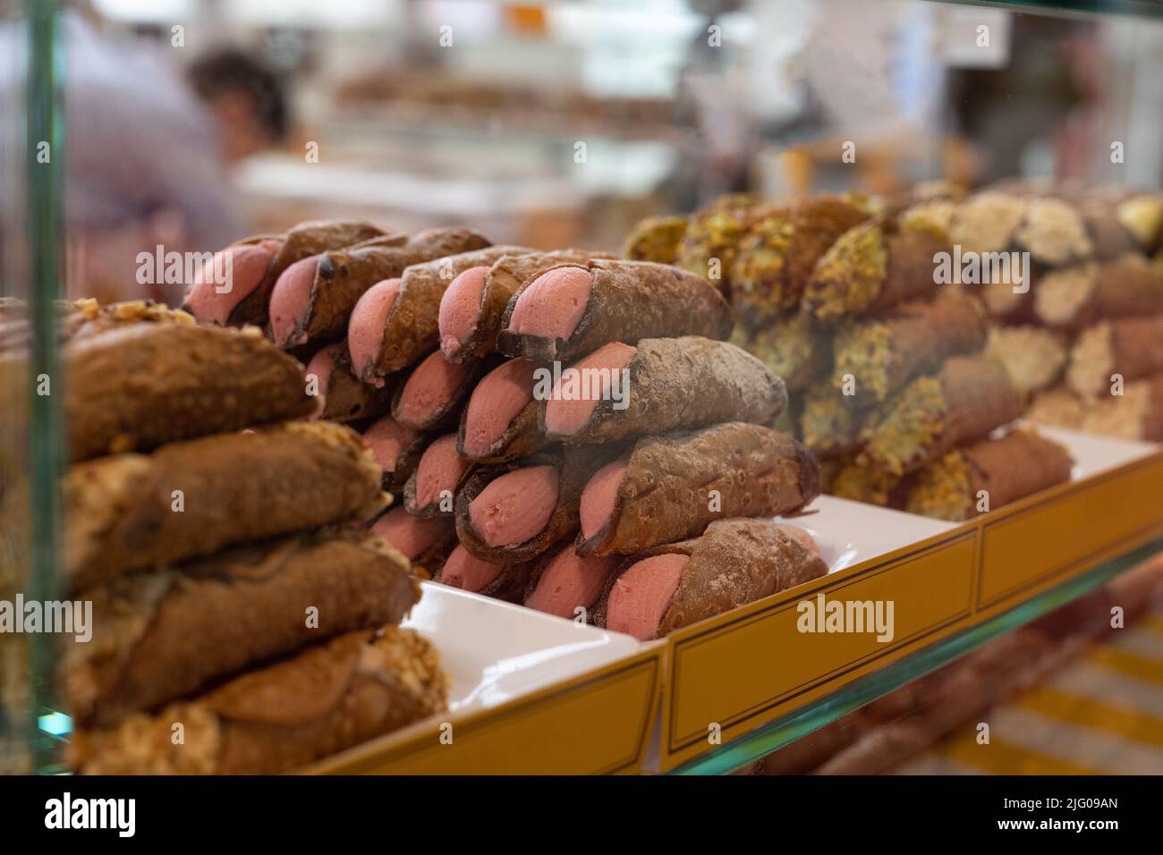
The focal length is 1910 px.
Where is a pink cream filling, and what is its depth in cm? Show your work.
Position in the image: (370, 324)
Edges: (356, 376), (385, 279)
Span in pixels = sqrt((385 - 356)**2 + (376 - 279)**2) = 101 px
Actual span ~ 4.2 cm
Distance from the camera = focal length * actual span / span in pixels = 1910 * 4.2 / 101 = 79.4 cm
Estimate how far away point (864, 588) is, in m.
0.811
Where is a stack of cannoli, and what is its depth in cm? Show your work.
Position in the image: (566, 429)
Edges: (274, 294), (822, 564)
Span in pixels = sqrt((822 - 274)**2 + (564 - 294)**2) = 611 px
Actual span ~ 25.1 cm
Distance from the camera = focal length * actual span / span in pixels = 1910 * 25.1 / 611 = 78.5 cm
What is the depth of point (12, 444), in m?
0.566
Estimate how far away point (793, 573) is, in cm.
79.1
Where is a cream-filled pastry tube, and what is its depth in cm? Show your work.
Position in the image: (692, 486)
Edges: (581, 515), (810, 455)
Span in pixels = sqrt((810 - 581)**2 + (515 - 455)**2) = 237 px
Actual span ~ 9.8 cm
Distance from the camera = focal length * actual span / span in pixels = 1910 * 9.8 / 237 = 79.0 cm
